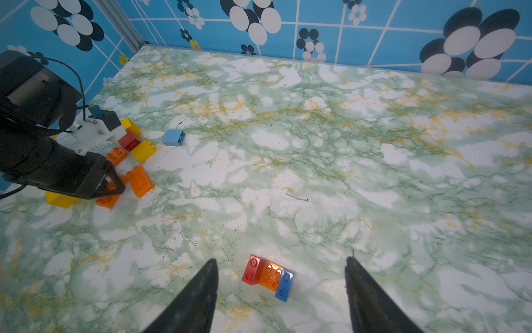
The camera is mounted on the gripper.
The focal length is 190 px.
end effector tip to the tall blue plastic brick at (174, 135) distance (m)	0.406
depth to the tall red plastic brick at (255, 262) (m)	0.267
the tall red plastic brick at (255, 262) lateral position vs fingertips (m; positive means right)	-0.035
